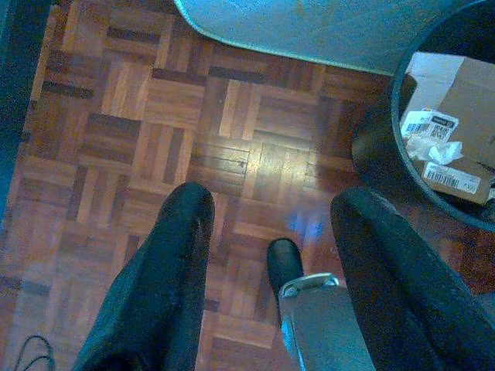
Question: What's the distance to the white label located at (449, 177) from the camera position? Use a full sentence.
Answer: Measured from the camera, the white label located at (449, 177) is 479 mm away.

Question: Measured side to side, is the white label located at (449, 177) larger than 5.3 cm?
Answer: No

